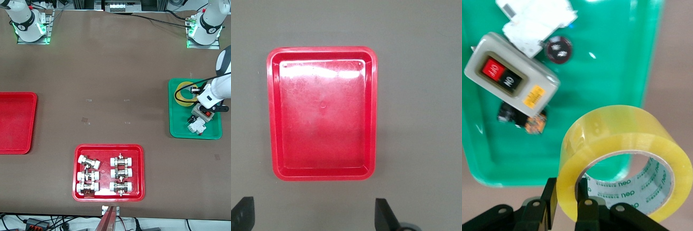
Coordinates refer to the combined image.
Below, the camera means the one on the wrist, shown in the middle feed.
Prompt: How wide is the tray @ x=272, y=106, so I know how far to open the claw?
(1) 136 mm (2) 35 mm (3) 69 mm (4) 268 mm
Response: 4

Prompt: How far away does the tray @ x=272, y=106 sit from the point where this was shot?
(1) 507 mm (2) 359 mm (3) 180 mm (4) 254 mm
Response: 1

